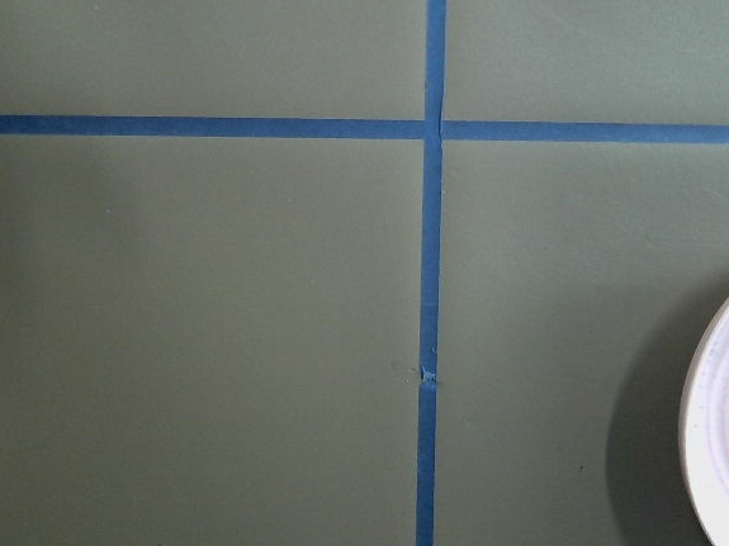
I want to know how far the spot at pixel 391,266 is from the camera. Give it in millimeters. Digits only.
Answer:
320
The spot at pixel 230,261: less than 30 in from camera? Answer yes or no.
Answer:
yes
